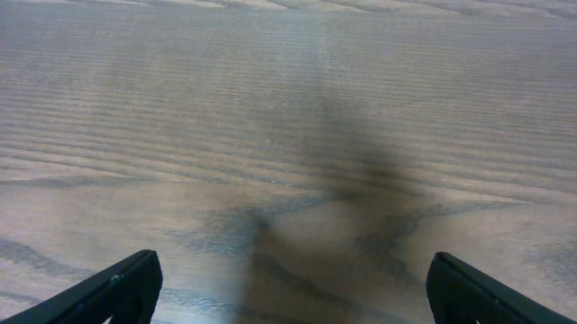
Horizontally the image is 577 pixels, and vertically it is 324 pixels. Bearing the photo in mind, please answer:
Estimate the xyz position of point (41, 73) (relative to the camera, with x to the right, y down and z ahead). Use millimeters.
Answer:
(-216, -78, 251)

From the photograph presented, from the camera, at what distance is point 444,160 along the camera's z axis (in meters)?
0.205

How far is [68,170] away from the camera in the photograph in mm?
210

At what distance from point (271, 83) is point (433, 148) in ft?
0.437

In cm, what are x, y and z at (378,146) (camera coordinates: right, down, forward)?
(6.3, -1.2, 21.1)

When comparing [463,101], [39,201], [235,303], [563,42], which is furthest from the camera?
[563,42]

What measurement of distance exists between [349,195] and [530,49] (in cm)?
21.0

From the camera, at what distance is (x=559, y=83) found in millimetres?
231

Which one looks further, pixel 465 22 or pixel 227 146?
pixel 465 22

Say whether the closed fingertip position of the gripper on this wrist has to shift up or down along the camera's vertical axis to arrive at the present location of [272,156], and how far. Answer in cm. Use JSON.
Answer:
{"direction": "up", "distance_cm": 3.8}

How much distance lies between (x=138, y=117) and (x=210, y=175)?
8.1 cm

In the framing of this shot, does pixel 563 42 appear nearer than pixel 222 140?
No

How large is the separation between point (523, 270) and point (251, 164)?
18.2 centimetres

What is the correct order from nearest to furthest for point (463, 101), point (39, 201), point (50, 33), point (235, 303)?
point (235, 303) → point (39, 201) → point (463, 101) → point (50, 33)

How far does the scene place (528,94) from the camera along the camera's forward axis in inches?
8.94

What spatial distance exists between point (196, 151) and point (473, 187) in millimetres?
195

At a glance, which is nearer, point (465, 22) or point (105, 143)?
point (105, 143)

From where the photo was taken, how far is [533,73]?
0.236 m

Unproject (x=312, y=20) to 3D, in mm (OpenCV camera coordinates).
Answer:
(20, -132, 270)

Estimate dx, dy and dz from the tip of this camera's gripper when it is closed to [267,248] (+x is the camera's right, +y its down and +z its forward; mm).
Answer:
(-14, 20, 87)

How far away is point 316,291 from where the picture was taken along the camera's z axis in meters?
0.172

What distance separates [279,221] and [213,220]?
1.72 inches

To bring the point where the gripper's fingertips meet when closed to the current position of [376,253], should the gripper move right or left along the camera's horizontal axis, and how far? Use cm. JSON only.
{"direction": "right", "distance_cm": 5.4}

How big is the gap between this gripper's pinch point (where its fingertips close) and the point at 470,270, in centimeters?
5.2

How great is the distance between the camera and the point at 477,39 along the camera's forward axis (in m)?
0.254

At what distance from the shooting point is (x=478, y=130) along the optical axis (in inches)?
8.46

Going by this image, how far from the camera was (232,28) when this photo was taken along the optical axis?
0.879ft
